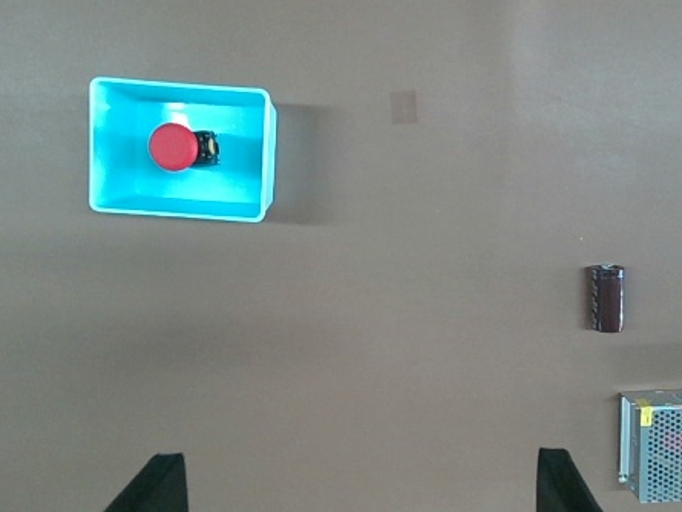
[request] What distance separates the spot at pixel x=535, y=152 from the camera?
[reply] 0.541 m
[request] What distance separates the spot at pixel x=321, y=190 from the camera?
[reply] 0.562 m
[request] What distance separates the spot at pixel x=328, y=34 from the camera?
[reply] 0.539 m
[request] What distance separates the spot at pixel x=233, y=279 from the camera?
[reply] 0.582 m
